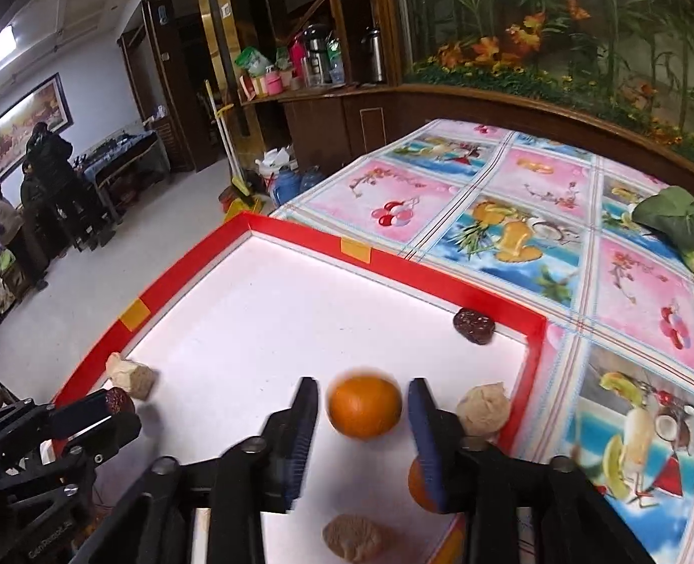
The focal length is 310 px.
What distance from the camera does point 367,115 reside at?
4.124 ft

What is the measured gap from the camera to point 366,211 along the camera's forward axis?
309 mm

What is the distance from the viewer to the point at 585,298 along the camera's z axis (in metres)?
0.187

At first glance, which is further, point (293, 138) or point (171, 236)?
point (171, 236)

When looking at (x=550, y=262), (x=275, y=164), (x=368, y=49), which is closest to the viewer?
(x=550, y=262)

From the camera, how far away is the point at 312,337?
0.633ft

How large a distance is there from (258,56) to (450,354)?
1.919 meters

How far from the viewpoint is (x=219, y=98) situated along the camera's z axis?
196.8 cm

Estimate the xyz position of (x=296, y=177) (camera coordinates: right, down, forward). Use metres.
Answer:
(-0.273, -0.561, 1.569)

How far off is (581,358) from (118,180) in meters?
4.158

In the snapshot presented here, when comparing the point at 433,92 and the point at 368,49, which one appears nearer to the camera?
the point at 433,92

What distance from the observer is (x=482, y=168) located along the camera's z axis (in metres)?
0.358

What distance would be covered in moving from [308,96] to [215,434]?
1497mm

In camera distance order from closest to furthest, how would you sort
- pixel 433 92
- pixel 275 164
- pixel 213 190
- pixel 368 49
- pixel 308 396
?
pixel 308 396, pixel 433 92, pixel 368 49, pixel 275 164, pixel 213 190

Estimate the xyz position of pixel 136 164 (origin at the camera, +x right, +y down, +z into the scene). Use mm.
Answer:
(-2673, -1539, 3068)

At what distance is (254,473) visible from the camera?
60 mm

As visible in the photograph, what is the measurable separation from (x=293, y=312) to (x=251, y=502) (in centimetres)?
16.3

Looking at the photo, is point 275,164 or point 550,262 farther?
point 275,164

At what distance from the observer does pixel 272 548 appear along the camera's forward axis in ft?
0.340

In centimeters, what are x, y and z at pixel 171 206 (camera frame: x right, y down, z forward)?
(-164.6, -73.2, 251.4)

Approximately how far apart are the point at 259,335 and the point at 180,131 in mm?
3622

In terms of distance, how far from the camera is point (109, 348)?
191 millimetres

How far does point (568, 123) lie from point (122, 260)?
287.2 cm
